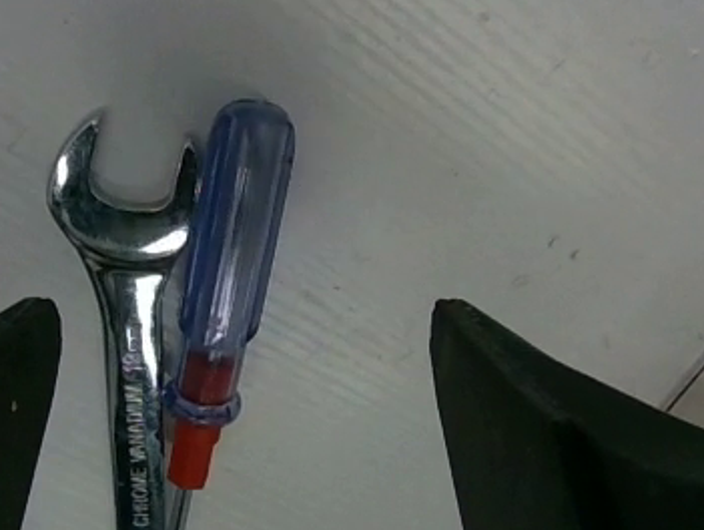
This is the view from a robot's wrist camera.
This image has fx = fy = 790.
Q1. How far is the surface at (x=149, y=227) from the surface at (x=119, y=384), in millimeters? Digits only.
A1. 44

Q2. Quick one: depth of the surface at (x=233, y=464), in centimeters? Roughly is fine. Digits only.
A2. 22

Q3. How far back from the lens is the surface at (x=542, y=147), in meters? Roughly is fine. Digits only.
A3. 0.20

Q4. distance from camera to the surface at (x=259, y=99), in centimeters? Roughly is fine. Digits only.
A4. 18

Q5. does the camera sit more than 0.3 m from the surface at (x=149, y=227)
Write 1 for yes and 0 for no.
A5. 0

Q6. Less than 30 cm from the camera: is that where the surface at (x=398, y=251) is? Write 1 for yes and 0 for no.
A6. 1

